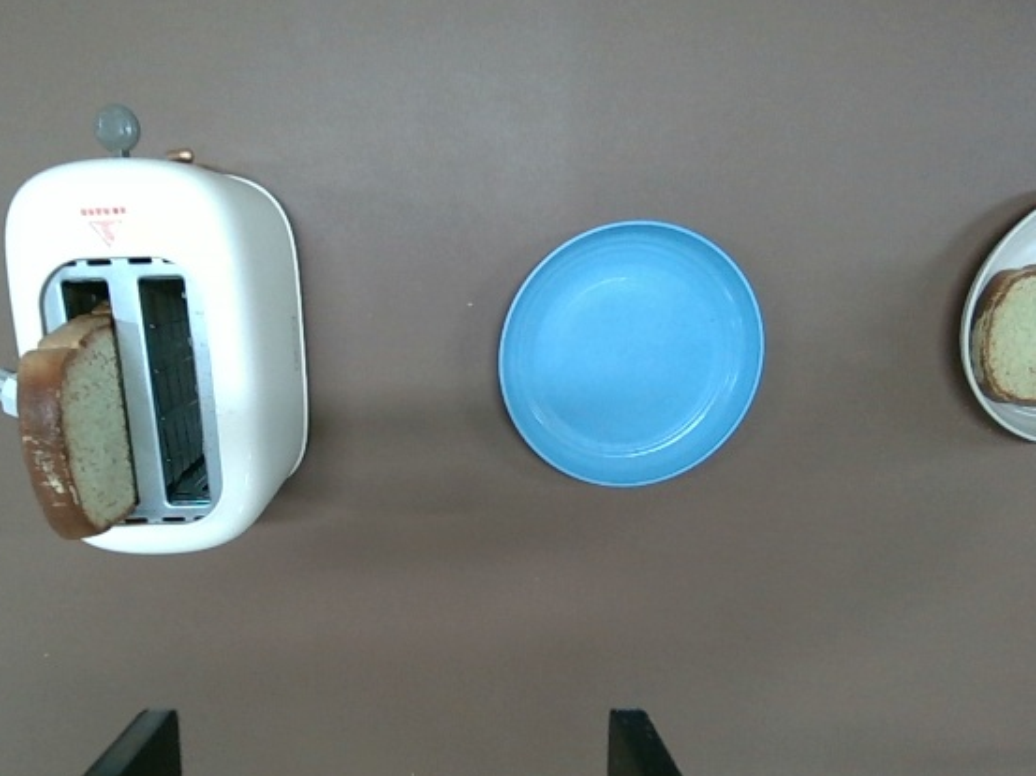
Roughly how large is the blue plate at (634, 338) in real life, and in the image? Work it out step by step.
Physical span ~ 19.9 cm
Opposite edges: (534, 450), (728, 257)
Apparent span = sqrt((728 - 534)**2 + (450 - 257)**2) = 274 px
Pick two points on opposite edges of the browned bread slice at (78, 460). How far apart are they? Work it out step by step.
Physical span ~ 10.5 cm
Opposite edges: (60, 327), (89, 535)
Apparent span = sqrt((89 - 60)**2 + (535 - 327)**2) = 210 px
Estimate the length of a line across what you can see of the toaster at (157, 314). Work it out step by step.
Physical span ~ 24.0 cm
Opposite edges: (134, 118), (185, 550)
Apparent span = sqrt((185 - 134)**2 + (550 - 118)**2) = 435 px
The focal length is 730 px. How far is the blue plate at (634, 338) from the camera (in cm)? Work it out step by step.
Distance = focal length * physical span / apparent span = 730 * 19.9 / 274 = 53.0 cm
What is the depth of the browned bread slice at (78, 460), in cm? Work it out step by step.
Distance = focal length * physical span / apparent span = 730 * 10.5 / 210 = 36.5 cm
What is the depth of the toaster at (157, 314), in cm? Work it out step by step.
Distance = focal length * physical span / apparent span = 730 * 24.0 / 435 = 40.3 cm
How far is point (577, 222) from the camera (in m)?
0.54
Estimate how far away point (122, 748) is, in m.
0.13
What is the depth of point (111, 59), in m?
0.50
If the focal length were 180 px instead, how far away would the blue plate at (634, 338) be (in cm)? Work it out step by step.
Distance = focal length * physical span / apparent span = 180 * 19.9 / 274 = 13.1 cm
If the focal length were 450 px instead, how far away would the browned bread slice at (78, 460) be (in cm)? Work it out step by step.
Distance = focal length * physical span / apparent span = 450 * 10.5 / 210 = 22.5 cm
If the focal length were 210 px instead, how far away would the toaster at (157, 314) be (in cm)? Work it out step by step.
Distance = focal length * physical span / apparent span = 210 * 24.0 / 435 = 11.6 cm
